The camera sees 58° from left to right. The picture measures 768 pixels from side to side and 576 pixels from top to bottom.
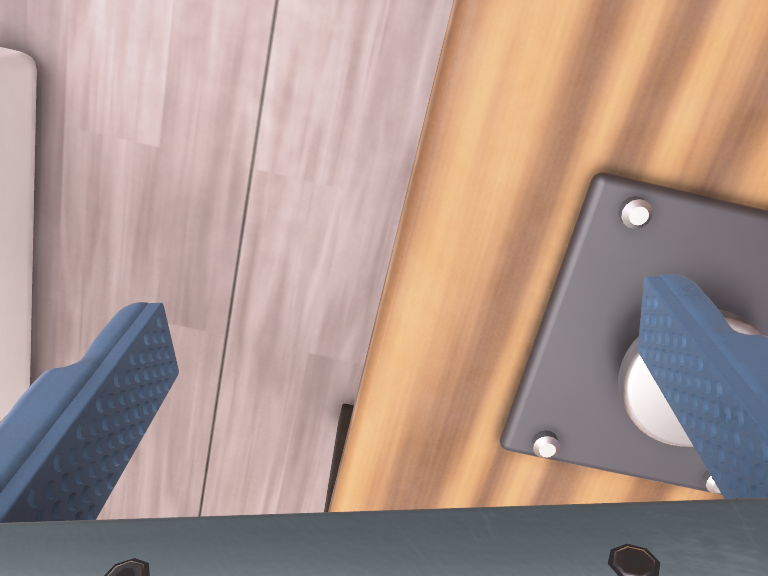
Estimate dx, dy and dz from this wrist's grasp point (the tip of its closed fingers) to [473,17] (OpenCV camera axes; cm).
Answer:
(4.0, -14.2, 17.5)

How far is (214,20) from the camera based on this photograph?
3.590 ft

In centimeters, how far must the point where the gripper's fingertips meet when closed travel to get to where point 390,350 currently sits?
25.1

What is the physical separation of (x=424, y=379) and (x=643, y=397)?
0.125 m

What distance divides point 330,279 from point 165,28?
49.8 cm

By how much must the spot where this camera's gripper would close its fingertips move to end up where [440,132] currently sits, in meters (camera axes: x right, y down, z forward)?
(0.026, -0.091, 0.198)

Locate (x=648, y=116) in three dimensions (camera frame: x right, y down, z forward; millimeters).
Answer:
(136, -88, 354)

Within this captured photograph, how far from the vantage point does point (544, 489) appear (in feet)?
1.477

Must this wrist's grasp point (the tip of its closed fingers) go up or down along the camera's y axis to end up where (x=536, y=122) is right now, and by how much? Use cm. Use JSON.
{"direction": "up", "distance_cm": 9.5}

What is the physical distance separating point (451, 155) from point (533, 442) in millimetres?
180

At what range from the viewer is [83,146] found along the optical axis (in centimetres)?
118.1

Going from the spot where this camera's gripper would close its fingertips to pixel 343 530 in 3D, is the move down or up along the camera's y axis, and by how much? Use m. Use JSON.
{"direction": "down", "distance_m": 0.017}

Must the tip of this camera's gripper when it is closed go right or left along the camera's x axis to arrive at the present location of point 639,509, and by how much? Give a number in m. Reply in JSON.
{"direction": "right", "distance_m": 0.023}

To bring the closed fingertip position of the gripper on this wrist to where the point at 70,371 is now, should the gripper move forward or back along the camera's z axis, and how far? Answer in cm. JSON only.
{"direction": "back", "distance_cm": 3.0}

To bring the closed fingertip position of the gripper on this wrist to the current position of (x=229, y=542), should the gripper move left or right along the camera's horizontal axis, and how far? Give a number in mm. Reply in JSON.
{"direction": "left", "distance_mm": 20}

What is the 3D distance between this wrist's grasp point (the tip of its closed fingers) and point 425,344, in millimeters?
249

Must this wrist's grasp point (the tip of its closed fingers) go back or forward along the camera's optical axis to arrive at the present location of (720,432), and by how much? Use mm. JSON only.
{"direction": "back", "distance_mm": 47}

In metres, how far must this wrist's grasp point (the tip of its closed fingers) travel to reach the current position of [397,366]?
0.256

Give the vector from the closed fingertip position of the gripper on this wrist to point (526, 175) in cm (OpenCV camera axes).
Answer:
(7.2, -6.9, 20.5)

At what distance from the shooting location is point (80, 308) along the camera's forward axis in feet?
4.278
